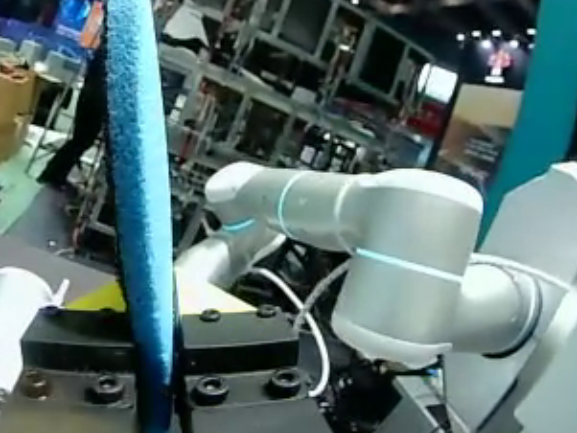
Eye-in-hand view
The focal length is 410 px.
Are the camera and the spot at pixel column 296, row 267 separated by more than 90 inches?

yes

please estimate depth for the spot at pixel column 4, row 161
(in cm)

280.0 centimetres

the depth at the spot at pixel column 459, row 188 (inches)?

13.9 inches

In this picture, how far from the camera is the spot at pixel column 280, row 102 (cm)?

231.0 centimetres

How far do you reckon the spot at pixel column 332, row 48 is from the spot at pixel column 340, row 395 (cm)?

199.5 centimetres

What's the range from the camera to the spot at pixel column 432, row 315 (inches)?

14.5 inches

